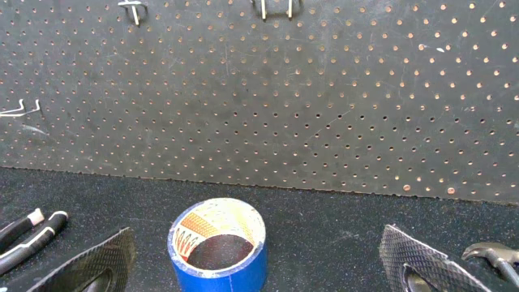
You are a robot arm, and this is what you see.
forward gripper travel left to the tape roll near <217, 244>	5 inches
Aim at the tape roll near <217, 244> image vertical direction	down
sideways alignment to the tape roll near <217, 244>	left 2 inches
